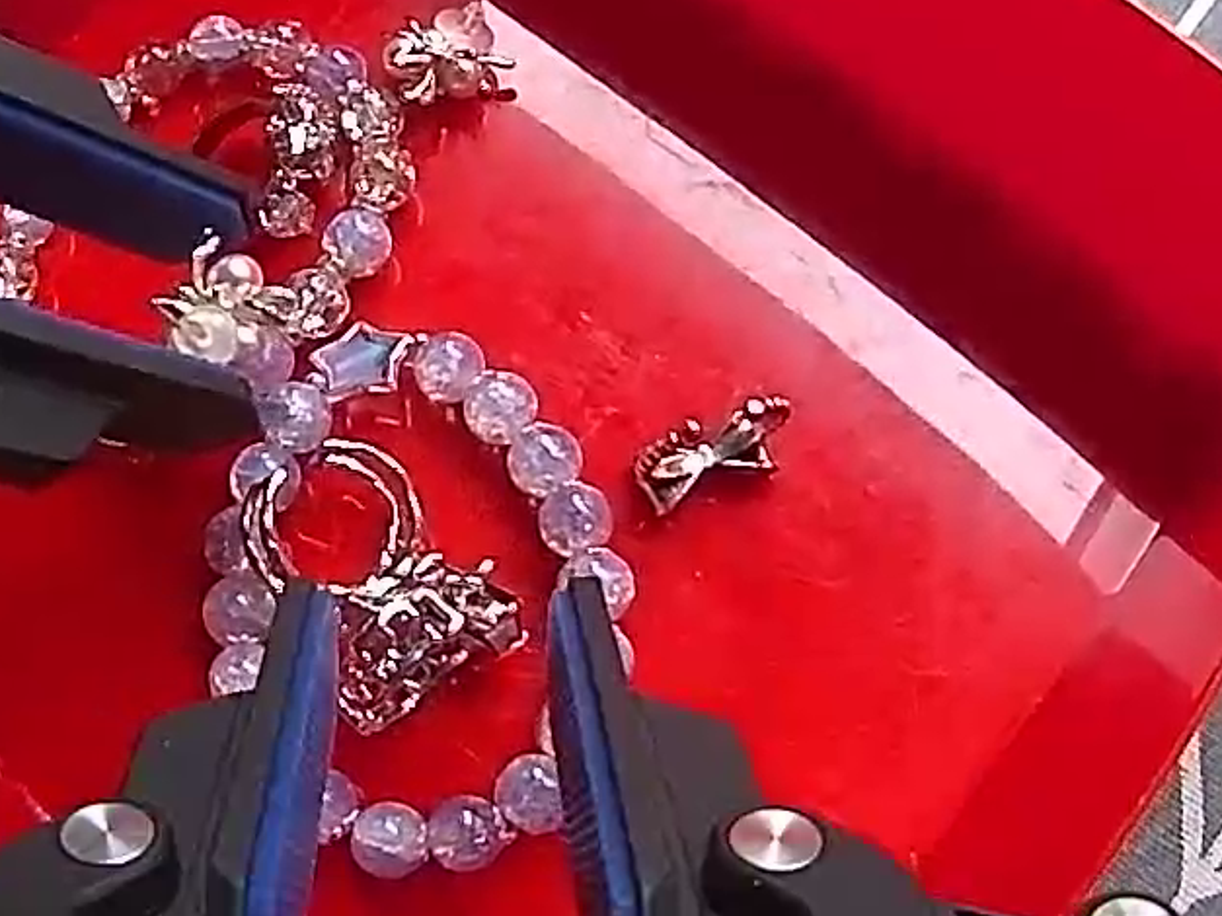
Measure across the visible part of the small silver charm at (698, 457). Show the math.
Real span ~ 2.1 cm
Edges: (640, 482), (784, 423)
Span in pixels = sqrt((784 - 640)**2 + (482 - 423)**2) = 156 px
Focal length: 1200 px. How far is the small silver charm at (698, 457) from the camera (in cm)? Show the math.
Depth = focal length * real span / span in pixels = 1200 * 2.1 / 156 = 16.2 cm
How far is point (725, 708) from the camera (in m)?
0.15
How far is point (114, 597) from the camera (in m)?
0.16
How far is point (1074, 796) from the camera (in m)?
0.11
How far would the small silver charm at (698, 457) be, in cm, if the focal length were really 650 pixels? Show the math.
Depth = focal length * real span / span in pixels = 650 * 2.1 / 156 = 8.8 cm
